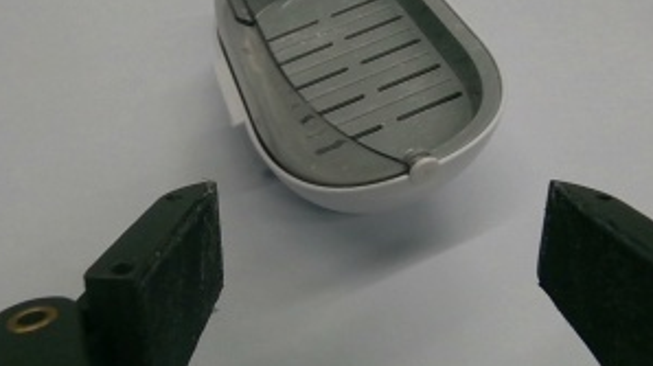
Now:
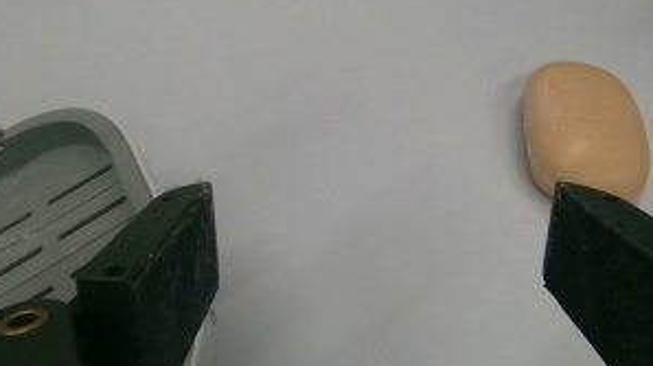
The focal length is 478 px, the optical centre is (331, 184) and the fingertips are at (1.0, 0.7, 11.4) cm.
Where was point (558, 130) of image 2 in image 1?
out of view
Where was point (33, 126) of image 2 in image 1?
out of view
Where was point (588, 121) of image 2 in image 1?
out of view
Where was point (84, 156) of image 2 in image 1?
out of view
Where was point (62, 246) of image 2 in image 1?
[350, 43]
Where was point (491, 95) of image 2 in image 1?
out of view
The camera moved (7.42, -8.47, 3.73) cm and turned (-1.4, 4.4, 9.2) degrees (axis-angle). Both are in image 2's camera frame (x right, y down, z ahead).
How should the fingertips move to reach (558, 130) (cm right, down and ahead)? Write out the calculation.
Same point in image 1: out of view, so can't triangulate
Estimated depth ≈ 22.0 cm
Right of the camera = (x - centre x) * depth / focal length = (558 - 331) * 22.0 / 478 = 10.4 cm
Down from the camera = (y - centre y) * depth / focal length = (130 - 184) * 22.0 / 478 = -2.5 cm
Offset = (right, down, depth) - fingertips = (10.4, -2.5, 22.0) - (1.0, 0.7, 11.4) = (9.4, -3.2, 10.6) cm
Is that point where the fingertips would close? no
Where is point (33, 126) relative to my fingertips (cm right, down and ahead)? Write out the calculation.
Same point in image 1: out of view, so can't triangulate
Estimated depth ≈ 17.2 cm
Right of the camera = (x - centre x) * depth / focal length = (33 - 331) * 17.2 / 478 = -10.7 cm
Down from the camera = (y - centre y) * depth / focal length = (126 - 184) * 17.2 / 478 = -2.1 cm
Offset = (right, down, depth) - fingertips = (-10.7, -2.1, 17.2) - (1.0, 0.7, 11.4) = (-11.7, -2.8, 5.8) cm
Is that point where the fingertips would close? no
